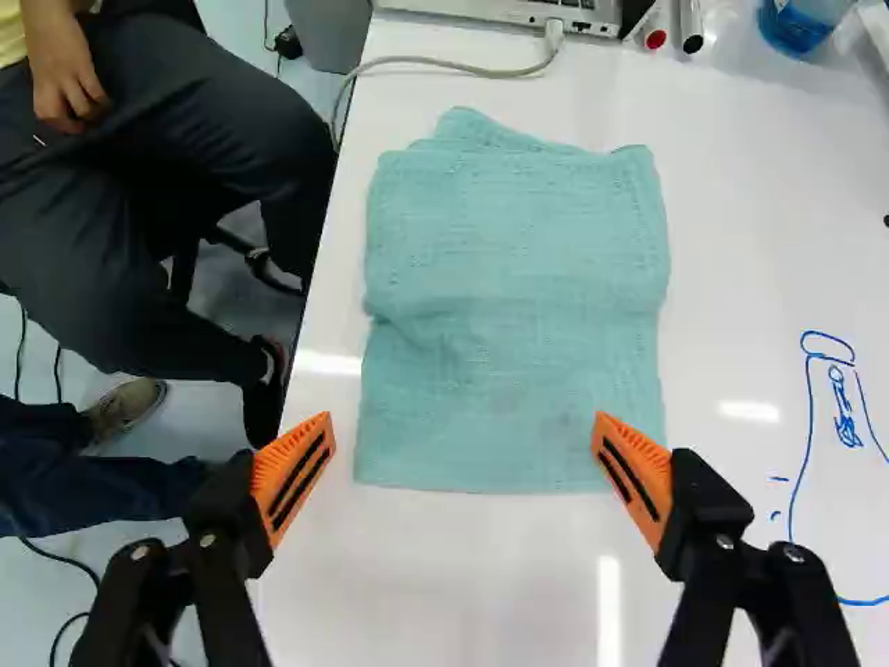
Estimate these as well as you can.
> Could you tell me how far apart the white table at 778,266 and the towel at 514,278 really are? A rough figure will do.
0.21 m
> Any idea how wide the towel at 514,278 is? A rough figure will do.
0.18 m
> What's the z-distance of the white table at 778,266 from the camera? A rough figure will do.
0.24 m
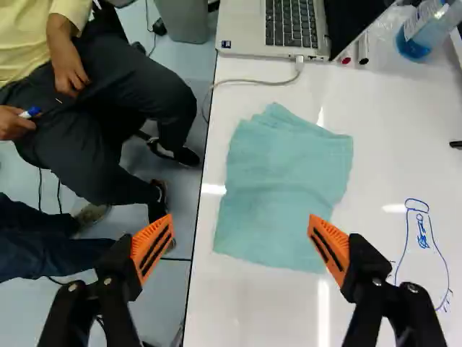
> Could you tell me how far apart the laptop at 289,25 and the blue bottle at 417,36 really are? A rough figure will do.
0.25 m
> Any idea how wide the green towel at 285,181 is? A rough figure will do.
0.17 m
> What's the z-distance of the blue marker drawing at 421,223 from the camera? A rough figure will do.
0.27 m
